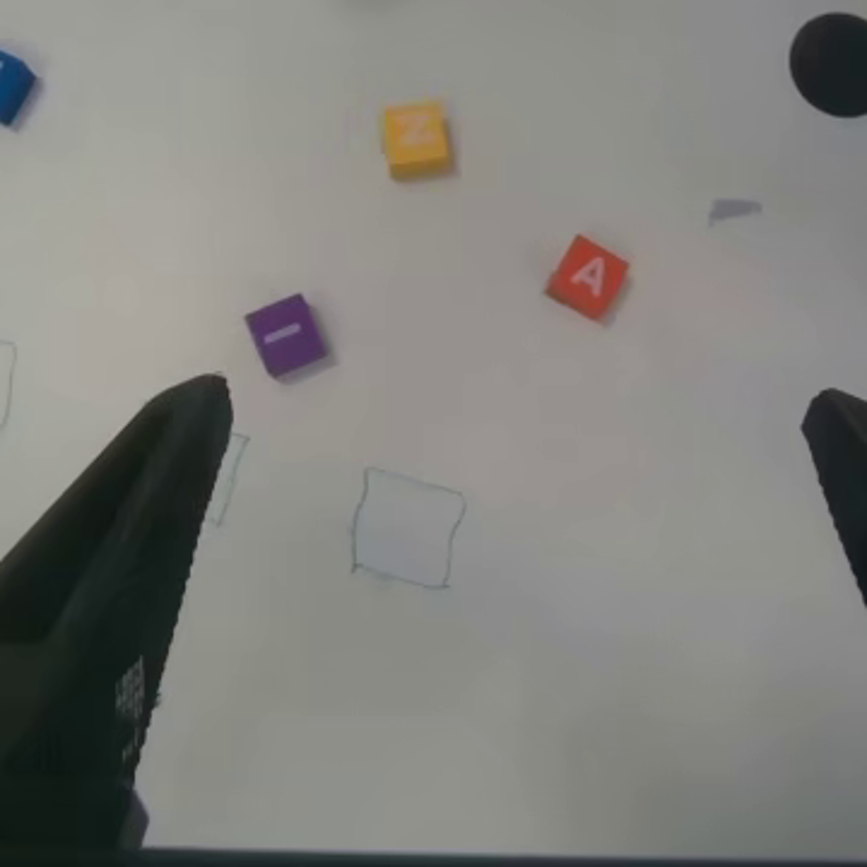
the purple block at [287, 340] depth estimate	37 centimetres.
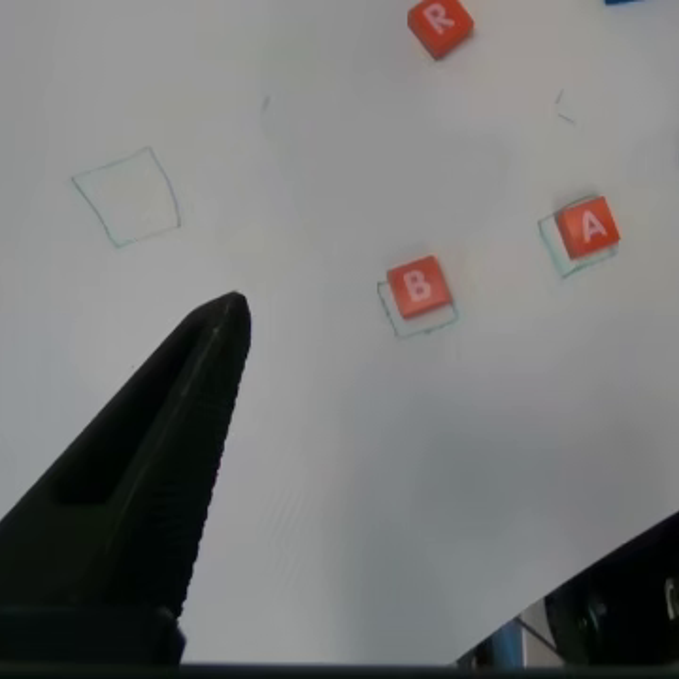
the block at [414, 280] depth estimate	36 centimetres.
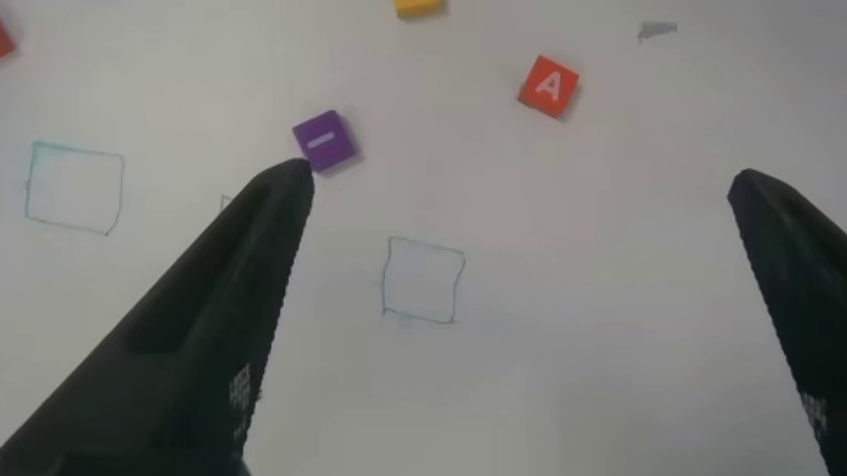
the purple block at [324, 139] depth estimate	36 centimetres.
